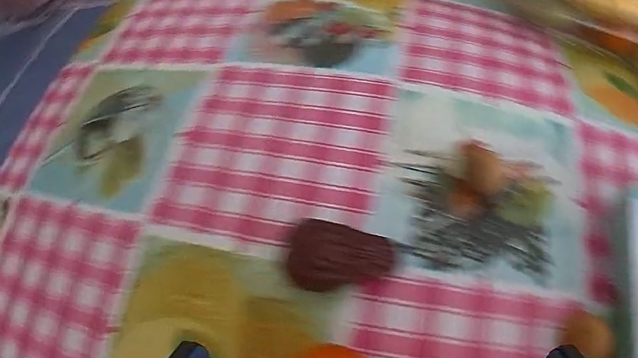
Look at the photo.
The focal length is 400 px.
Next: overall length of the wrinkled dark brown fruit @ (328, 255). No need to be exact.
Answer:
0.05 m
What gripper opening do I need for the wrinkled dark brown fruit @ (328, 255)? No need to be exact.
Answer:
0.03 m
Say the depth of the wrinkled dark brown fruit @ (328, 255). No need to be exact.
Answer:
0.17 m
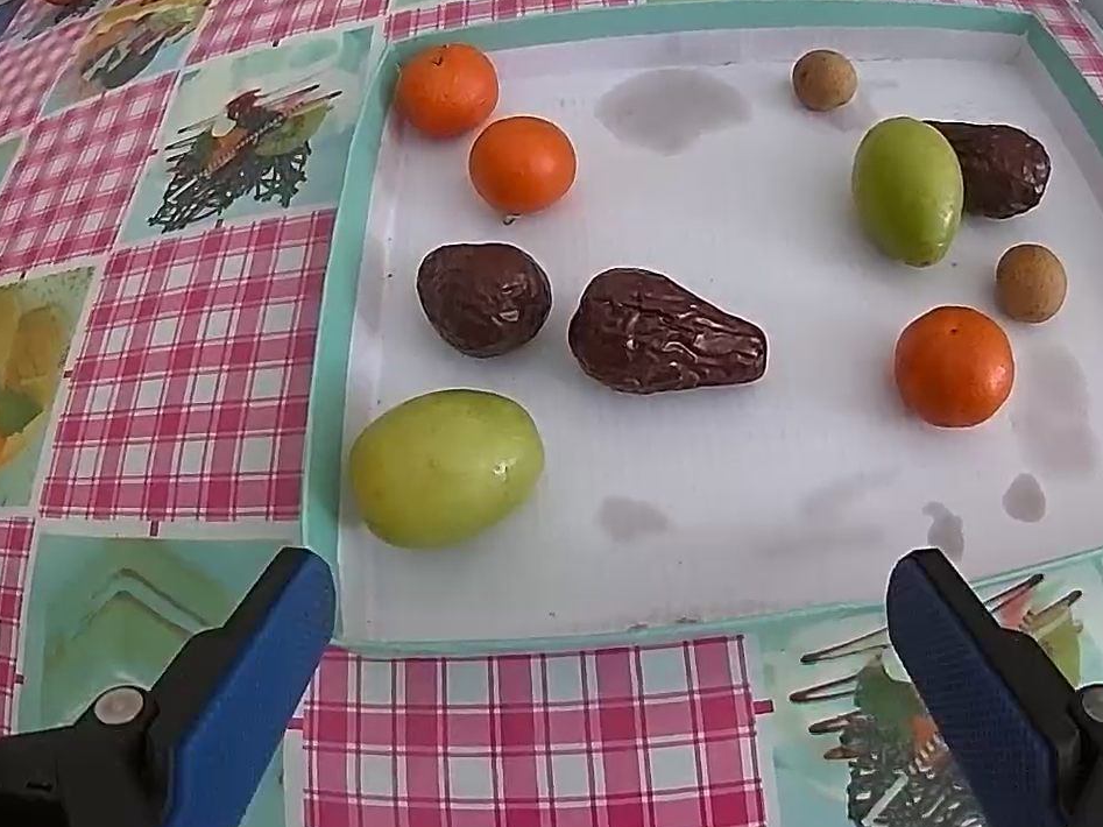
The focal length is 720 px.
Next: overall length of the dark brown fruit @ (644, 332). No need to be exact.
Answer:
0.05 m
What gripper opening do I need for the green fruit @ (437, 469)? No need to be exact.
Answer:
0.05 m
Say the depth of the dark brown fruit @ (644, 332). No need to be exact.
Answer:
0.19 m
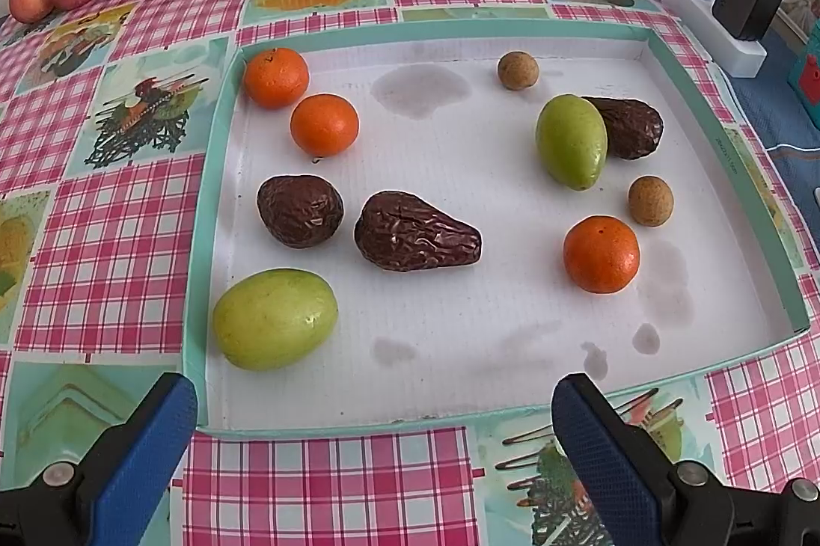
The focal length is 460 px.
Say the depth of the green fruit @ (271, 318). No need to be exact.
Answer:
0.17 m
